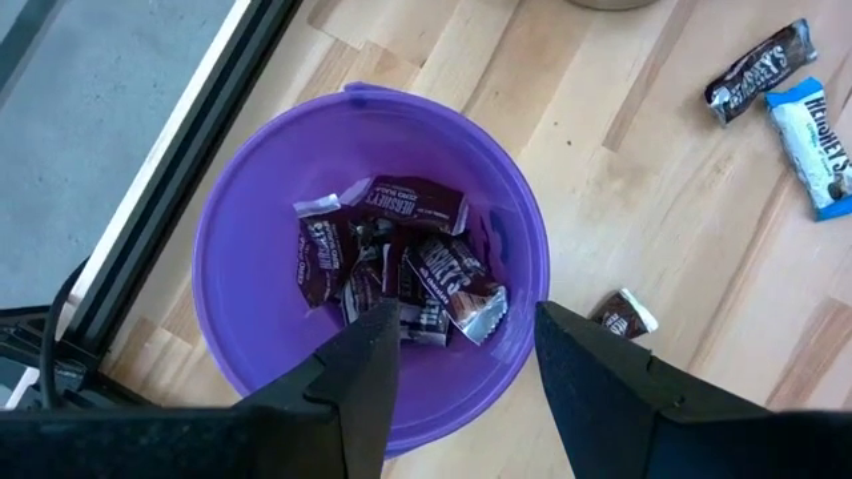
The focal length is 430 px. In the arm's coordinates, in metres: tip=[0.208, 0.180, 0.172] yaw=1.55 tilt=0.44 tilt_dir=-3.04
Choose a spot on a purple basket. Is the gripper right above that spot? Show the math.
Purple basket: pixel (254, 266)
Where the gripper would land: (462, 300)
Gap right in the image: about -0.100 m
Gap up in the image: about 0.016 m
Image right, in the arm's axes = (cos(yaw), sin(yaw)) = (cos(1.55), sin(1.55)) = (0.021, 1.000)
Image up, in the arm's axes = (-sin(yaw), cos(yaw)) = (-1.000, 0.021)
Move = gap right * image right + gap up * image up = -0.100 * (0.021, 1.000) + 0.016 * (-1.000, 0.021) = (-0.018, -0.100) m
Goal = tip + move = (0.208, 0.180) + (-0.018, -0.100) = (0.190, 0.080) m
Distance to move = sqrt((-0.018)^2 + (-0.100)^2) = 0.102 m
Lined up (within 0.02 m)? 0.102 >= 0.02, so no
